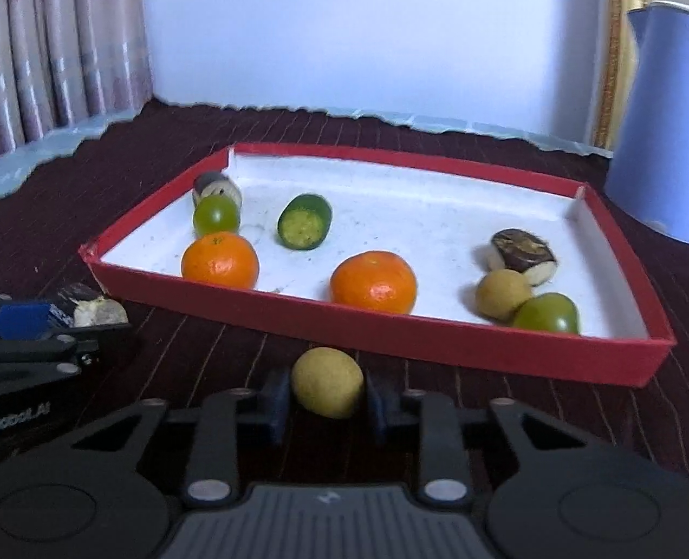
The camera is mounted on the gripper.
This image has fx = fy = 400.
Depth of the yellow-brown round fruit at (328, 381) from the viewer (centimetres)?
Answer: 12.9 centimetres.
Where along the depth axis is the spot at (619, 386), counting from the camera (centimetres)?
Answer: 16.7 centimetres.
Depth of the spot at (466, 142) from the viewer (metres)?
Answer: 0.475 metres.
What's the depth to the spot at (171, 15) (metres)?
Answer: 0.918 metres.
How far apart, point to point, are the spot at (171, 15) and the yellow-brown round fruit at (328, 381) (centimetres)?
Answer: 123.2 centimetres.
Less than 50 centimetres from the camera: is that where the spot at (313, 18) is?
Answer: No.
